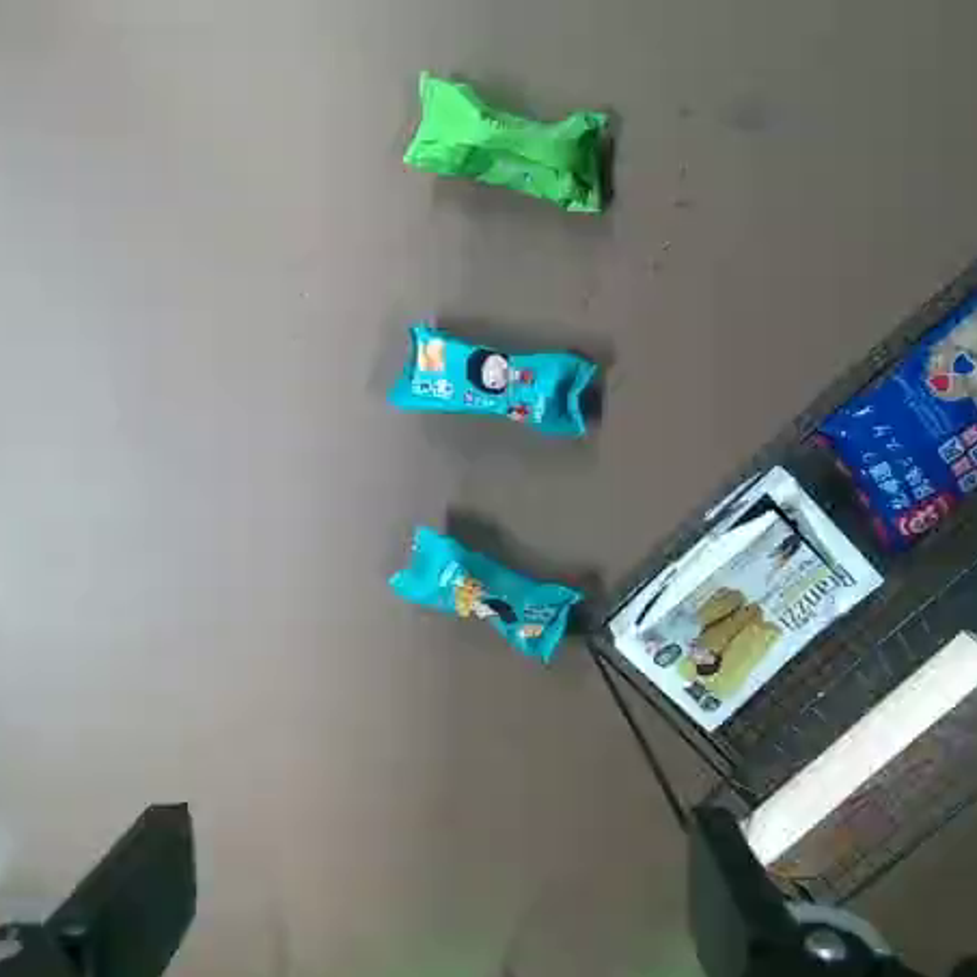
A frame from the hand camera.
(1) The teal packet located at (453,581) — depth? Answer in metres. A rough figure will do. Just the number.
Solution: 0.55
(2) Tell me the along-axis distance from the gripper's tips to the green packet located at (469,139). Answer in metres. A rough figure will do. Just the number.
Solution: 0.37
